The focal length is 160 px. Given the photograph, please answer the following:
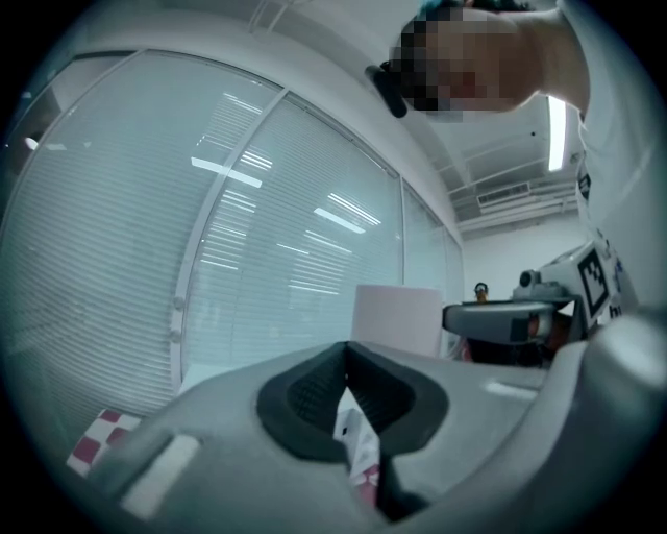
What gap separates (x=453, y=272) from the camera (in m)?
2.016

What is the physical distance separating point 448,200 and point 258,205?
3207 millimetres

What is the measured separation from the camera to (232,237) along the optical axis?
0.516 metres

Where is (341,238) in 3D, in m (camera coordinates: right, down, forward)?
(0.036, -0.144, 0.825)

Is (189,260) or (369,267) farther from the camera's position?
(369,267)

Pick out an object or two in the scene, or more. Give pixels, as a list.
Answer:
- ceiling light (559, 129)

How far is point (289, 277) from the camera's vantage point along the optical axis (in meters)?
0.629

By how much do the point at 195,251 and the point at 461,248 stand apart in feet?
11.642

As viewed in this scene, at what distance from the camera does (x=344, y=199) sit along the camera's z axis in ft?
2.892

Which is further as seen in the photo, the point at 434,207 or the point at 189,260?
the point at 434,207

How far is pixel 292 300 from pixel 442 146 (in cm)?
310.0

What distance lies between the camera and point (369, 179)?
106.3cm

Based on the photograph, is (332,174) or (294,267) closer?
(294,267)

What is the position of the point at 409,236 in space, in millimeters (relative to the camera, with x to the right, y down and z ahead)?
(644, -252, 1275)

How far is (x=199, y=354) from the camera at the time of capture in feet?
1.261

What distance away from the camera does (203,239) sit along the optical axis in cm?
45.0

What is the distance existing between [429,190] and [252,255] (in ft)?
7.584

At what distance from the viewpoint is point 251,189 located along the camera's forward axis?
575 mm
